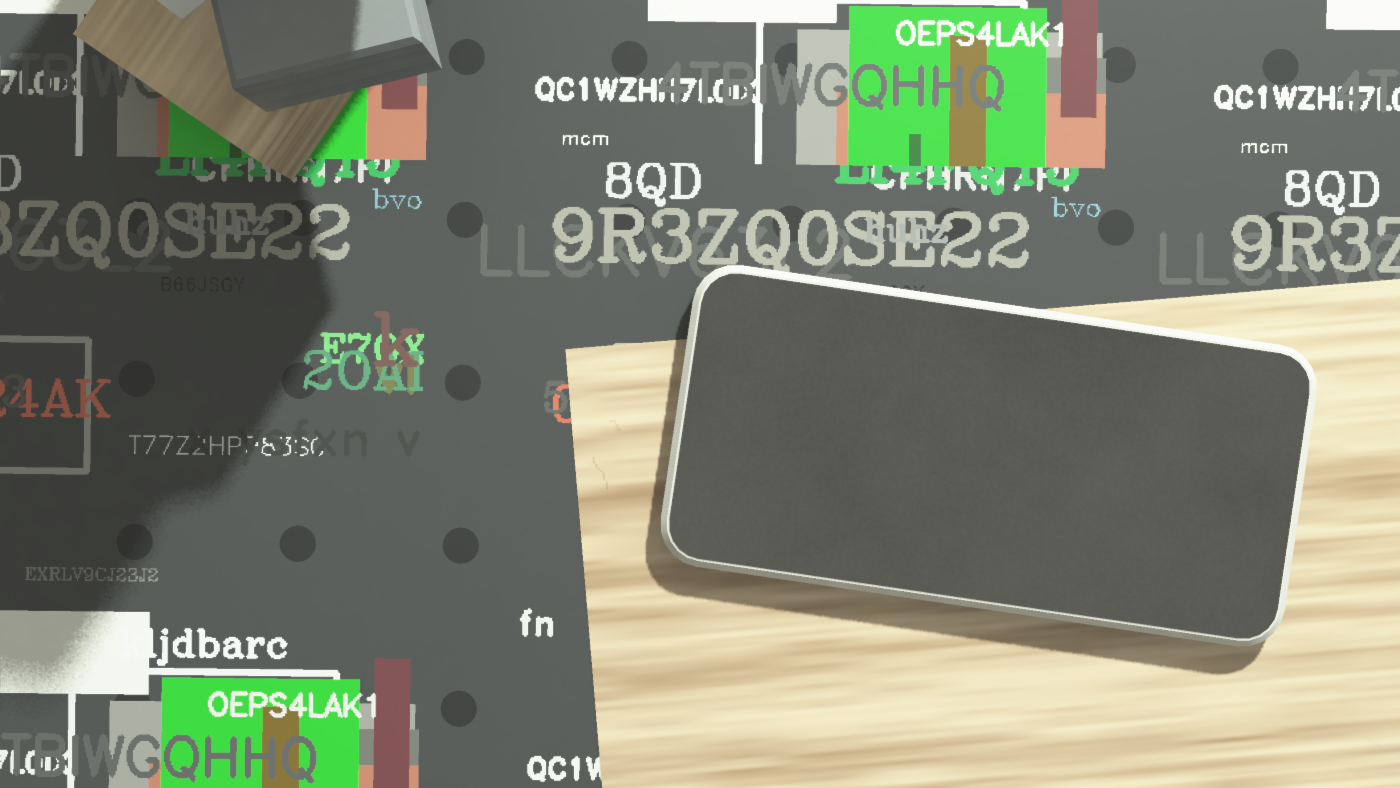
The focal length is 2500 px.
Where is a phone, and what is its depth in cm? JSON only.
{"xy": [988, 455], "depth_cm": 58.3}
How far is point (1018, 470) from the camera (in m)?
0.58
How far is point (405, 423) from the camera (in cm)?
59.1
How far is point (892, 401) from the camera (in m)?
0.58
